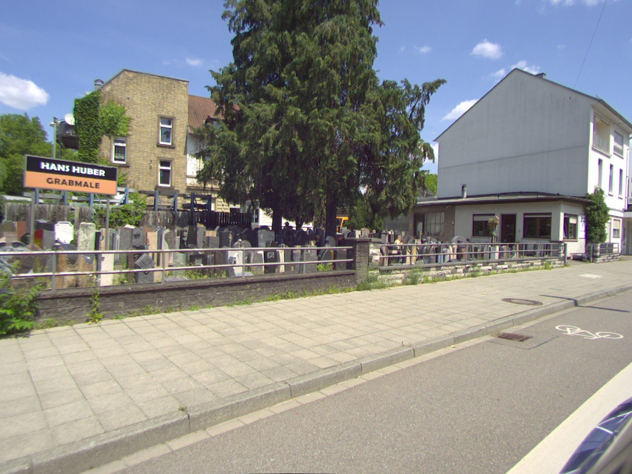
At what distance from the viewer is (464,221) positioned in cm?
2888

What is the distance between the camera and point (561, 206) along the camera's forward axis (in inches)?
930

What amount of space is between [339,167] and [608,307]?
28.5 feet

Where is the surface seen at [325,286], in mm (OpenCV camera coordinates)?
(194, 1006, 8270)

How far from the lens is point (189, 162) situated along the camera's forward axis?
29.7m

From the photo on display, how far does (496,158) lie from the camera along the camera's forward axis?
108 ft

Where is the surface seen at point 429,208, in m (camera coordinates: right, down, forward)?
(8.96, -2.17, 31.73)

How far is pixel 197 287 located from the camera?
624 centimetres

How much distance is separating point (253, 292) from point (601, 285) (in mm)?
10673

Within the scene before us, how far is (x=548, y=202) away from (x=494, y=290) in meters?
17.5

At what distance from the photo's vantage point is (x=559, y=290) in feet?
34.3

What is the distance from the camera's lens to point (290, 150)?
52.4ft

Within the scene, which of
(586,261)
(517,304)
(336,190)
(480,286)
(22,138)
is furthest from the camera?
(22,138)

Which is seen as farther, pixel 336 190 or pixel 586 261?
pixel 586 261

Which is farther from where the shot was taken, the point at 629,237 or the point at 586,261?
the point at 629,237

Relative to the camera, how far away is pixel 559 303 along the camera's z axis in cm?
856

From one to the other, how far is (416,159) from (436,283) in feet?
19.2

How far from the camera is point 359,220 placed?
86.0 feet

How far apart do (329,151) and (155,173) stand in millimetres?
19771

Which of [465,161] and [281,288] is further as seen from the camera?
[465,161]

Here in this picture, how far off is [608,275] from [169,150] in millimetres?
27022

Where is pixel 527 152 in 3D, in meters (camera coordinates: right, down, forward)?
(15.93, -6.14, 30.59)

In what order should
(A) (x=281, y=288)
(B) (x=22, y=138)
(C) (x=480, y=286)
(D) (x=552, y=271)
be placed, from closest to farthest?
(A) (x=281, y=288) < (C) (x=480, y=286) < (D) (x=552, y=271) < (B) (x=22, y=138)
